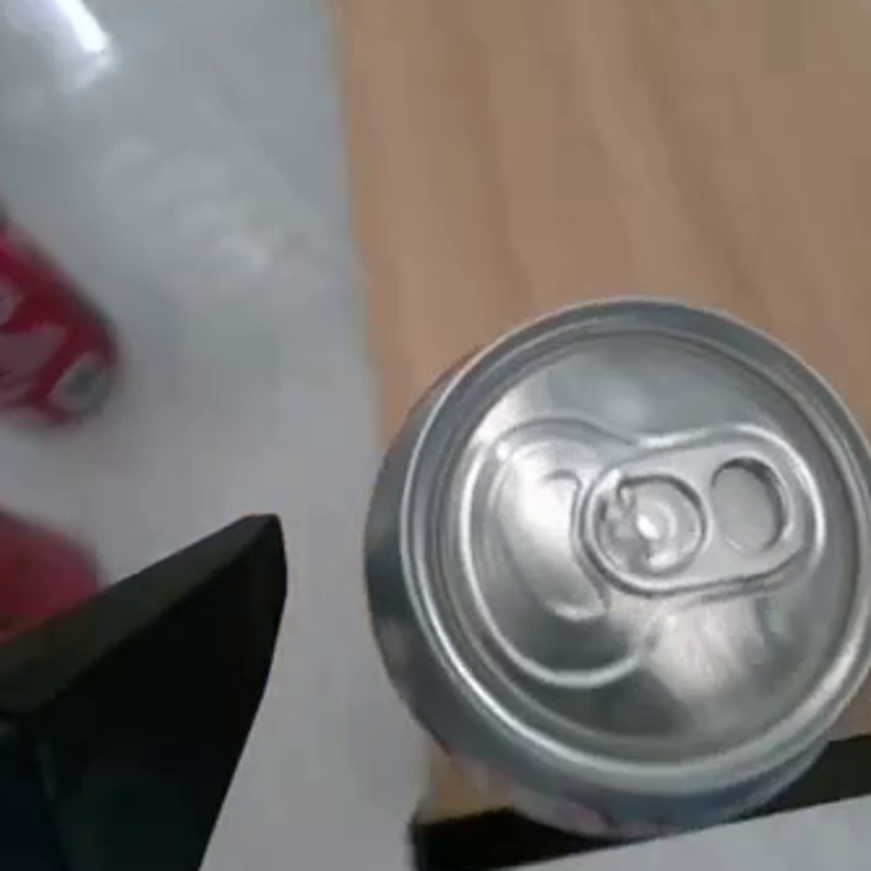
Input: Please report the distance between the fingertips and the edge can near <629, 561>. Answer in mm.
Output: 20
